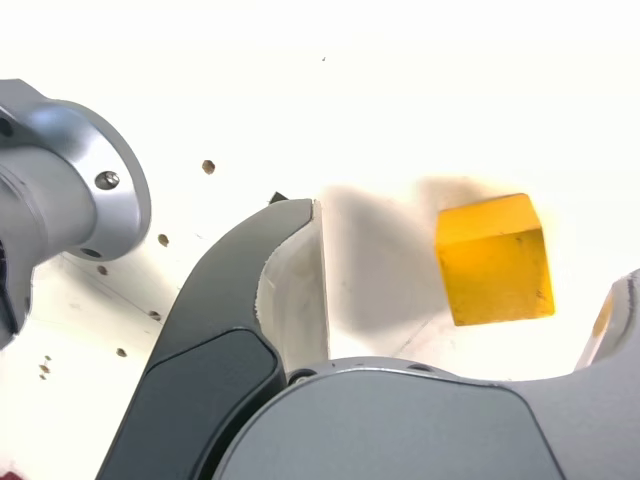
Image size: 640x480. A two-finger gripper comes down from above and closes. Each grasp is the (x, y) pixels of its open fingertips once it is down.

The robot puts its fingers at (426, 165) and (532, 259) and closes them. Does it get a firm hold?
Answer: No

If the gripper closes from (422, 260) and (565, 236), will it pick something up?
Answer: Yes

